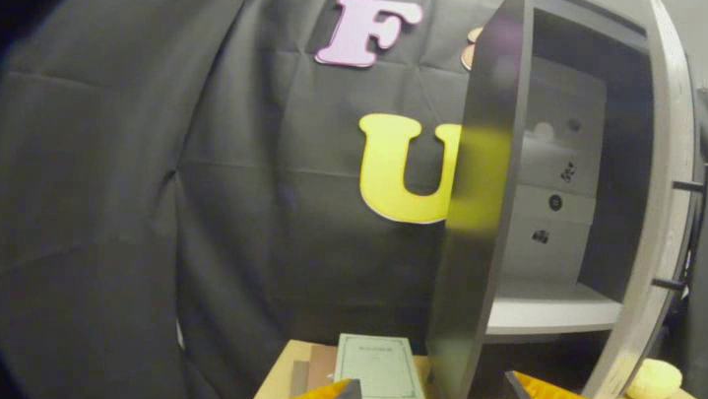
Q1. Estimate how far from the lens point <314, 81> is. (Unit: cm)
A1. 89.2 centimetres

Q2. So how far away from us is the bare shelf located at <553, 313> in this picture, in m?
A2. 0.434 metres

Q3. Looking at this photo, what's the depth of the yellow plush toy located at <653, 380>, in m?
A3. 0.397 metres

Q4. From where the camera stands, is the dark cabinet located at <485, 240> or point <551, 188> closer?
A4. The dark cabinet located at <485, 240>

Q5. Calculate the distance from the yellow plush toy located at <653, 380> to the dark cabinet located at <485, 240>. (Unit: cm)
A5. 74.3 centimetres

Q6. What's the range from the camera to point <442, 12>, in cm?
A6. 90.6 centimetres

